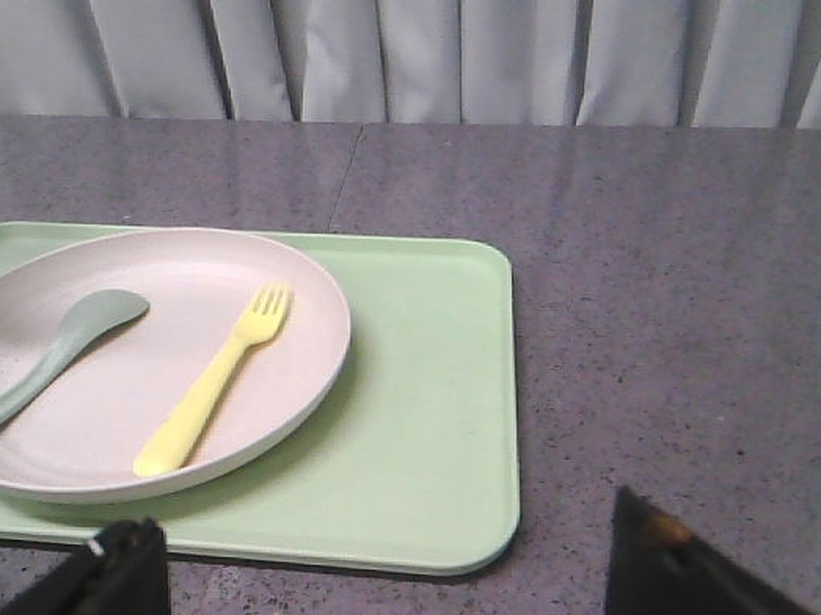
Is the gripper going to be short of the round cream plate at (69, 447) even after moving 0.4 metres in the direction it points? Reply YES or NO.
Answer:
NO
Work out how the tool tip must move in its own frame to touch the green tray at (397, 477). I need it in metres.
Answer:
0.010 metres to the right, then 0.109 metres down, then 0.222 metres forward
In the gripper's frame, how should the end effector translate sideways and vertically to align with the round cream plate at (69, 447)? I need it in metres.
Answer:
0.151 metres to the left, then 0.105 metres down
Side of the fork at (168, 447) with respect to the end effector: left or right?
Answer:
left
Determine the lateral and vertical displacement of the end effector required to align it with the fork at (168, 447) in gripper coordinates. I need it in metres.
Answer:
0.098 metres to the left, then 0.097 metres down
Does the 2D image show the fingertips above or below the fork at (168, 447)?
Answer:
below
